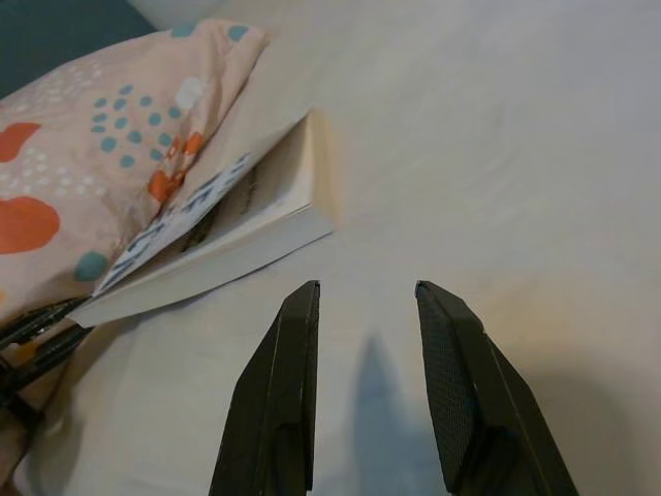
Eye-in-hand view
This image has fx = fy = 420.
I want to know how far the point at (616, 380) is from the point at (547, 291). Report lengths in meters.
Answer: About 0.031 m.
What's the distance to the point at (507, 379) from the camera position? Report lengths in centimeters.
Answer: About 7.4 cm.
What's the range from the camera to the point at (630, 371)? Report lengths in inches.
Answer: About 4.1 in.
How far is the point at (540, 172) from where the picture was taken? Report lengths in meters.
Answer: About 0.157 m.
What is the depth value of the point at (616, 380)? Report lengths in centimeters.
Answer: About 10.4 cm.
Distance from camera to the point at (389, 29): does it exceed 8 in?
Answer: Yes.
